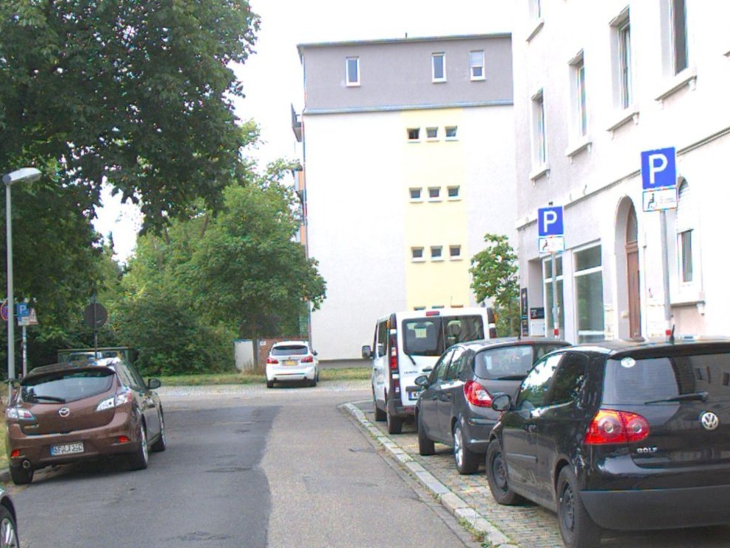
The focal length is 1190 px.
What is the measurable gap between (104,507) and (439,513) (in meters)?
3.36

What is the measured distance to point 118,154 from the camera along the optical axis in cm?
2496

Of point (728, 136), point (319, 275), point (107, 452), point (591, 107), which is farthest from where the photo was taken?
point (319, 275)

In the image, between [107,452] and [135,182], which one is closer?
[107,452]

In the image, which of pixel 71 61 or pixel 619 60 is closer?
pixel 619 60

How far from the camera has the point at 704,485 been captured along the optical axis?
8.17 m

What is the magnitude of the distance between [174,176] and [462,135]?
34.8 metres

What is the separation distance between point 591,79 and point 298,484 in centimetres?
1237

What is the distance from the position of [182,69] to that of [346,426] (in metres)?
7.63

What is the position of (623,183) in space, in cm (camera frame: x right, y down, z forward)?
(436, -144, 2045)

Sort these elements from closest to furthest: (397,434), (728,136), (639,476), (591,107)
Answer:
(639,476) → (728,136) → (397,434) → (591,107)

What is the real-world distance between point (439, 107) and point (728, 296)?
1695 inches

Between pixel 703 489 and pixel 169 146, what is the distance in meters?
18.2

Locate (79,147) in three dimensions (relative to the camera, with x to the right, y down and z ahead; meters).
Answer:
(-5.62, -2.36, 23.22)

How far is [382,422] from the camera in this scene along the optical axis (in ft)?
74.6

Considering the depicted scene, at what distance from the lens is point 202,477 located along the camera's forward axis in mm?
13642

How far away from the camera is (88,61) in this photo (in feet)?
74.4

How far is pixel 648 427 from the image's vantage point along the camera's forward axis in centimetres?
836

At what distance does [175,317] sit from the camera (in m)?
54.9

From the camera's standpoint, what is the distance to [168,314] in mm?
55405

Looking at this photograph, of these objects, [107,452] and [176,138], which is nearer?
[107,452]

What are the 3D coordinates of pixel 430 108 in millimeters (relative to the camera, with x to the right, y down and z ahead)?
(3196, -7644, 58512)

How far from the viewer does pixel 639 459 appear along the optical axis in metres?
8.18
